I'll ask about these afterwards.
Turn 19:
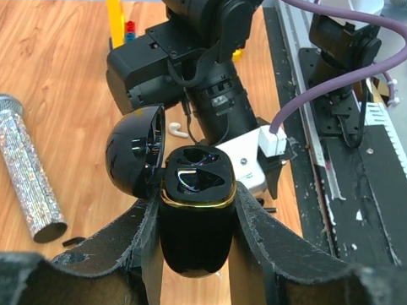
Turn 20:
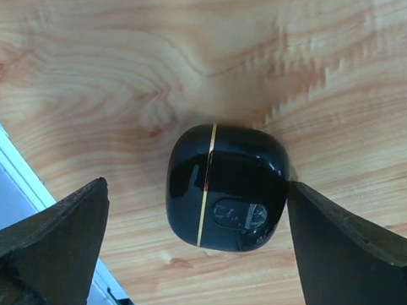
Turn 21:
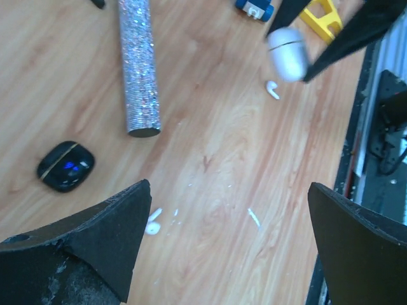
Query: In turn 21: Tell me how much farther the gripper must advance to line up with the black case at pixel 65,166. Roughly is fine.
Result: roughly 0.09m
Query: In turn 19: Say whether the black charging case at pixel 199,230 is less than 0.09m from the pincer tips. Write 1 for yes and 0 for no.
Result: 1
